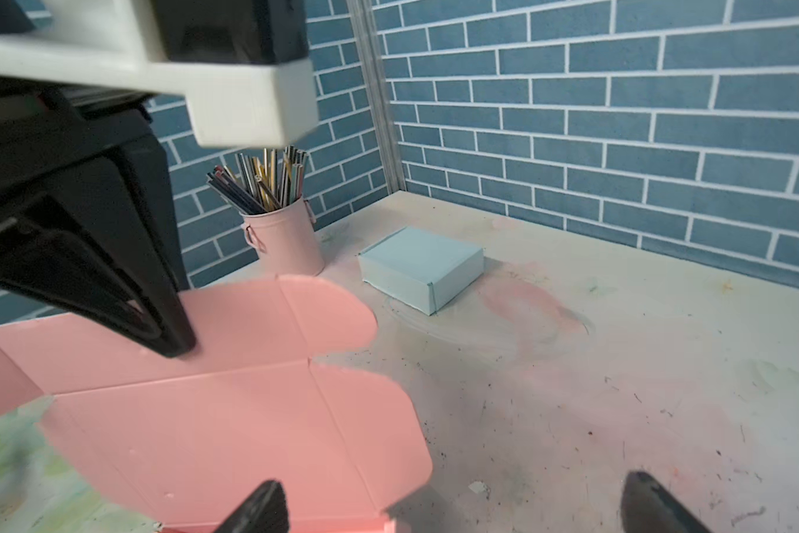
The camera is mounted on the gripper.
Input: Tell me how far the end effector's fingertips are from the closed light blue carton at <422, 267>.
Output: I estimate 0.436 meters.
